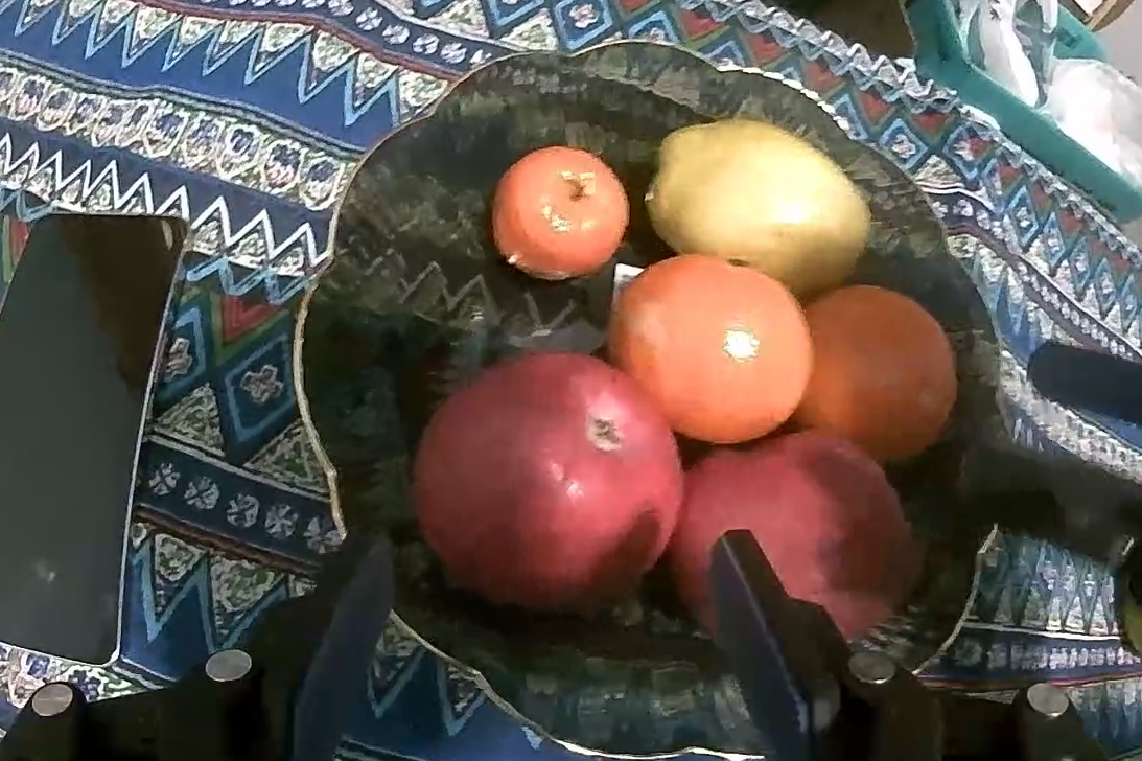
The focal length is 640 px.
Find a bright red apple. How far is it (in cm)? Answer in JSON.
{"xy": [546, 480], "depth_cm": 14.6}
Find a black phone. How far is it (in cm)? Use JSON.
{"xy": [61, 422], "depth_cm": 16.9}
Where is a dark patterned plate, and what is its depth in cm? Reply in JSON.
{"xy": [385, 255], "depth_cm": 22.8}
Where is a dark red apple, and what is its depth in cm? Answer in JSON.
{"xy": [792, 516], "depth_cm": 15.6}
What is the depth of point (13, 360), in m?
0.17
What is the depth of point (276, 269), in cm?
21.8
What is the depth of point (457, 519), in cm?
15.0
